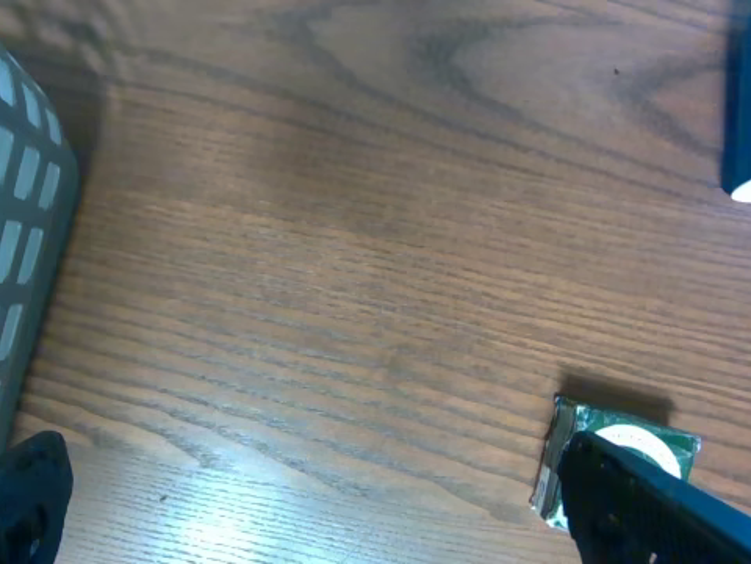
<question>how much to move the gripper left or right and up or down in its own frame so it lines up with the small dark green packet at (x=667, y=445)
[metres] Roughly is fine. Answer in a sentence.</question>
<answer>The sideways and vertical offset from the gripper's axis to the small dark green packet at (x=667, y=445) is 0.18 metres to the right and 0.11 metres down.</answer>
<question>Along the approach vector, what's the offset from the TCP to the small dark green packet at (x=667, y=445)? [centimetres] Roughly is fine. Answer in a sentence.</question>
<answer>Counting only the direction the gripper points, the small dark green packet at (x=667, y=445) is ahead of the jaw tips by 12 centimetres.</answer>
